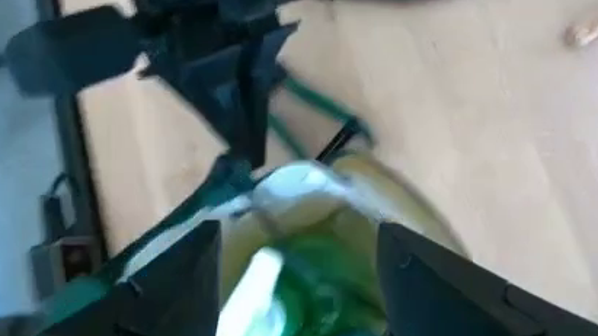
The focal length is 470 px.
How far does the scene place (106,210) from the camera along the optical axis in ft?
1.278

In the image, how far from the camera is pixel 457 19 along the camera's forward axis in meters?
0.351

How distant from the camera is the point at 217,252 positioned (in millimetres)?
92

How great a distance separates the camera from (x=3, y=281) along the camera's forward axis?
1329 mm

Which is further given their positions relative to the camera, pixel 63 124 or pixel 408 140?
pixel 63 124

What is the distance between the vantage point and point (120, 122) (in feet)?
1.299

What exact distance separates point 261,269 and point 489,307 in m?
0.152

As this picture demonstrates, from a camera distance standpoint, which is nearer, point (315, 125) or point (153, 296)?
point (153, 296)

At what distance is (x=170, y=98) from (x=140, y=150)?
0.051 meters

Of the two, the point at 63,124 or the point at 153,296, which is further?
the point at 63,124

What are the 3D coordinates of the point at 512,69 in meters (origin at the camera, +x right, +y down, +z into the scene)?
(0.148, -0.069, 0.339)

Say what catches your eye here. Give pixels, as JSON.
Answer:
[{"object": "green spray bottle", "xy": [278, 297]}]

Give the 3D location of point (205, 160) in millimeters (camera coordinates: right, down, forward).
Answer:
(-75, -6, 374)

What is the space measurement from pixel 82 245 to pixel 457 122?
0.295 m

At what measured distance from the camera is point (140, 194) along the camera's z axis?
384mm

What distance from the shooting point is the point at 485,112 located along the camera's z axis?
1.111 ft

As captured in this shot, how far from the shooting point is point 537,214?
323 millimetres

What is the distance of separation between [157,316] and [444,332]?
0.151 ft
